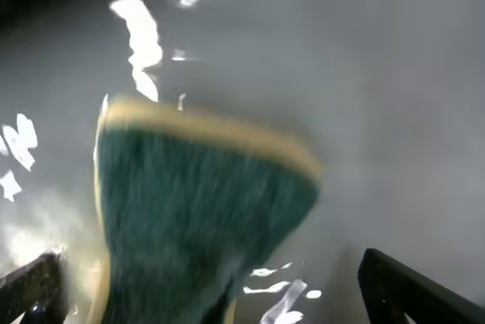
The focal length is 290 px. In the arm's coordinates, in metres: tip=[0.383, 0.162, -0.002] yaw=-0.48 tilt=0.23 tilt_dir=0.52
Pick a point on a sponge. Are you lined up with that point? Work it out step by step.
Sponge: pixel (207, 180)
Spot straight below the gripper: (212, 266)
Error right in the picture: about -0.001 m
Error up in the picture: about 0.030 m
Picture right, in the arm's axes = (cos(yaw), sin(yaw)) = (cos(-0.48), sin(-0.48)) = (0.887, -0.462)
Picture up, in the arm's axes = (-sin(yaw), cos(yaw)) = (0.462, 0.887)
Move = error right * picture right + error up * picture up = -0.001 * (0.887, -0.462) + 0.030 * (0.462, 0.887) = (0.013, 0.027) m
Target = tip + move = (0.383, 0.162) + (0.013, 0.027) = (0.396, 0.189) m
Length of the move = sqrt(0.013^2 + 0.027^2) = 0.030 m
Lined up (within 0.02 m)? 0.030 >= 0.02, so no
